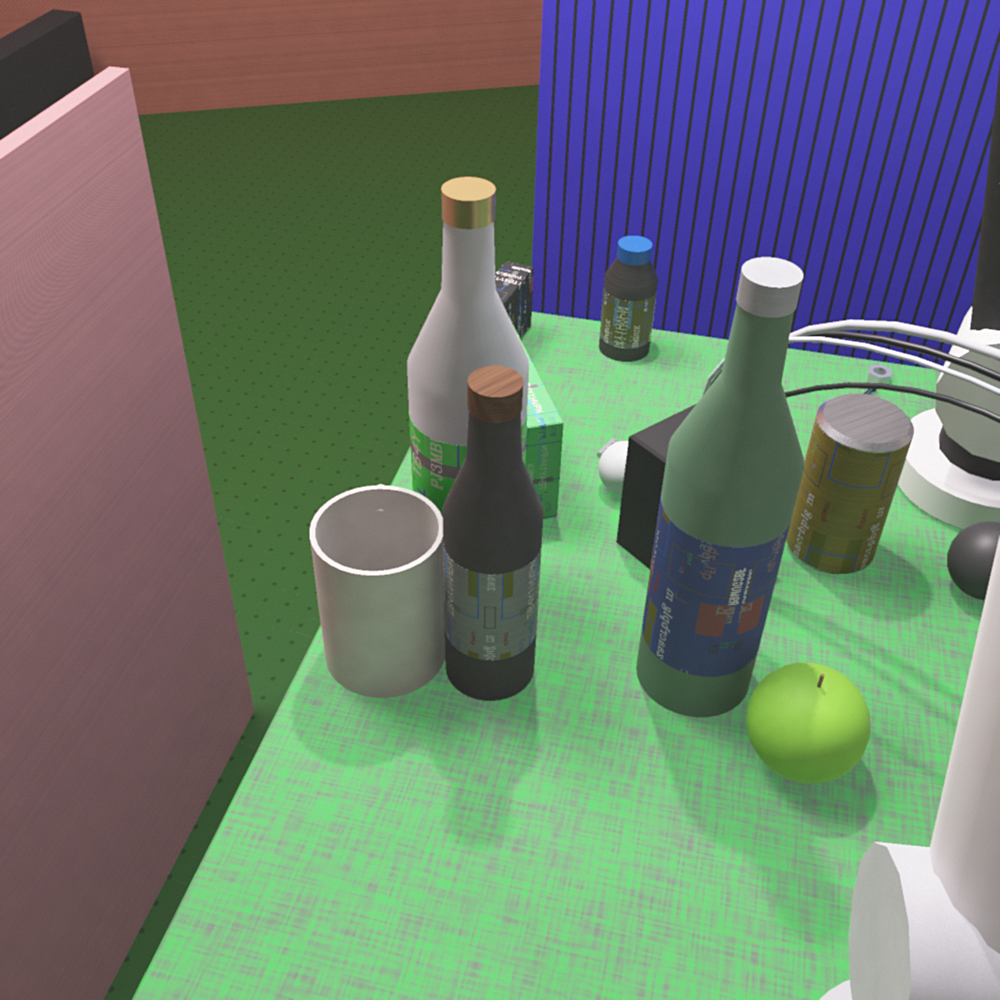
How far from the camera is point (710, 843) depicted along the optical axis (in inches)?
25.51

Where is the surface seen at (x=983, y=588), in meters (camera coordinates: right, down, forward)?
(0.338, 0.062, 0.776)

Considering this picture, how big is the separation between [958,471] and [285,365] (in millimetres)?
1731

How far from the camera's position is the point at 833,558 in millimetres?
807

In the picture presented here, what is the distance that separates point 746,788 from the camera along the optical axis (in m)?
0.677

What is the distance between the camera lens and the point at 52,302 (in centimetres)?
99.3

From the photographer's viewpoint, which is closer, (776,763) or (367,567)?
(776,763)

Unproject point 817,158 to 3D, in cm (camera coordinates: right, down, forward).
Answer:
(35.3, -38.0, 123.7)

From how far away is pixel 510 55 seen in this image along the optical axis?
3.562m

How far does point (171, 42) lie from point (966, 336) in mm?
3054

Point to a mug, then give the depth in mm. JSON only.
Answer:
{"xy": [380, 608], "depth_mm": 671}

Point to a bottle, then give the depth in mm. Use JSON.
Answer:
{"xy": [628, 302], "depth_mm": 992}

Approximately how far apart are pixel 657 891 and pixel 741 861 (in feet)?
0.177

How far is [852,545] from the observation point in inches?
31.41

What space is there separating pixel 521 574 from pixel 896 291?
0.849 metres

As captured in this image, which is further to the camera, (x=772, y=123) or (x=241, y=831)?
(x=772, y=123)

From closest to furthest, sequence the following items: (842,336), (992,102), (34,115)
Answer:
(842,336), (992,102), (34,115)

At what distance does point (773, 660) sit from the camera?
0.757 metres

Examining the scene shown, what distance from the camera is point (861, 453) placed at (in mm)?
745
